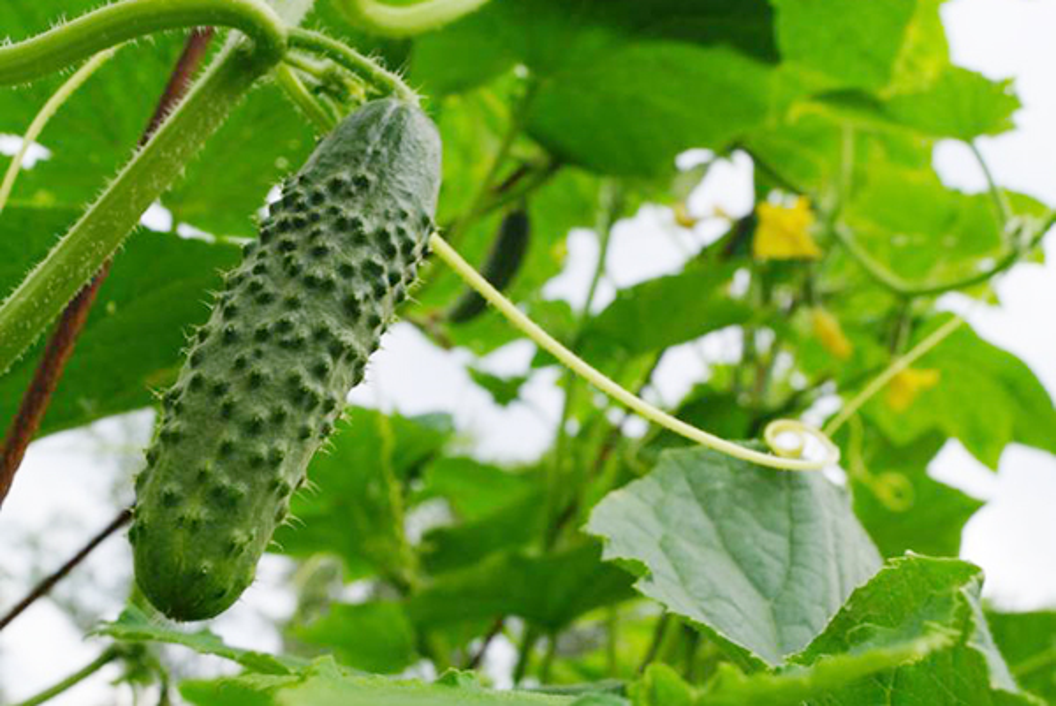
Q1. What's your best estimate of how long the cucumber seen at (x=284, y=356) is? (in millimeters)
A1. 103 mm, roughly.

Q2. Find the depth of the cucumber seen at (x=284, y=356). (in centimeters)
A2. About 36.3 cm from the camera.

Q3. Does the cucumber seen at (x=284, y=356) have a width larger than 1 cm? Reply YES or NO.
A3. YES

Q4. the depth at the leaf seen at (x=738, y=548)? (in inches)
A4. It's roughly 19.1 in from the lens.

